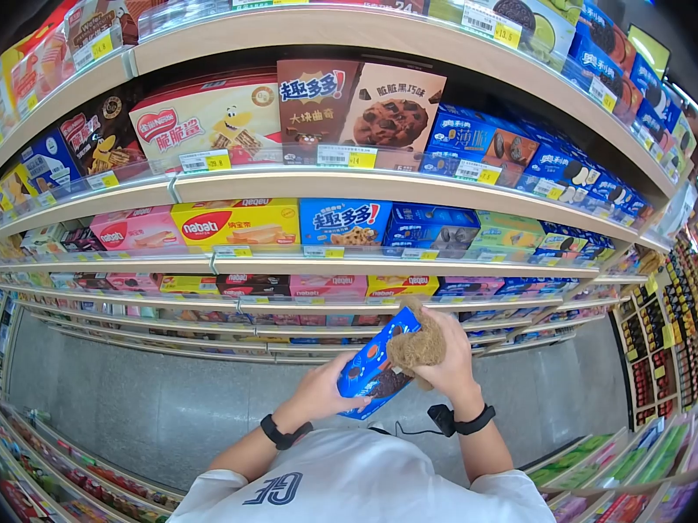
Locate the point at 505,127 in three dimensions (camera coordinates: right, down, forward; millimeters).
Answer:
(229, -201, 311)

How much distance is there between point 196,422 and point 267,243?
1.19m

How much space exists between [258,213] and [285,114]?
0.21 meters

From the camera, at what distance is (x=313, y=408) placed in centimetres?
35.3

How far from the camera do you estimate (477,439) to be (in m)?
0.32

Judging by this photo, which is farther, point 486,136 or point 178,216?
point 178,216

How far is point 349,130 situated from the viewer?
31.7cm

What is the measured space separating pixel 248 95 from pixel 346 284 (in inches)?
19.57

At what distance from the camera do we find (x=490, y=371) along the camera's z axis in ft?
4.88

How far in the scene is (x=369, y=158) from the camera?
346mm

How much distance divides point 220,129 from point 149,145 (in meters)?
0.12

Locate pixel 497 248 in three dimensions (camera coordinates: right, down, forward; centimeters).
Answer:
(34.5, -3.3, 55.7)

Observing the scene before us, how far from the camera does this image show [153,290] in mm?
617

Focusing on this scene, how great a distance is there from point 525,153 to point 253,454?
24.42 inches

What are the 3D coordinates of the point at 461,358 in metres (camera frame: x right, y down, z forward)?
(0.159, 0.135, 0.338)

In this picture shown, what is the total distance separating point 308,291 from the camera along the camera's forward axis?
0.68m

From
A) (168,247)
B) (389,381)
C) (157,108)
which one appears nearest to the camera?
(157,108)

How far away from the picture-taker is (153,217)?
1.388 feet

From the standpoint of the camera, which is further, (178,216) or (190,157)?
(178,216)

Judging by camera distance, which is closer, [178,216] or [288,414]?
[288,414]

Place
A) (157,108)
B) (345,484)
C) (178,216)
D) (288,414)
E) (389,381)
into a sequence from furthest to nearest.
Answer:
(178,216), (389,381), (288,414), (157,108), (345,484)

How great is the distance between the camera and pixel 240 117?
0.29 metres

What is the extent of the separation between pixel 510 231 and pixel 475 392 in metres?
0.37
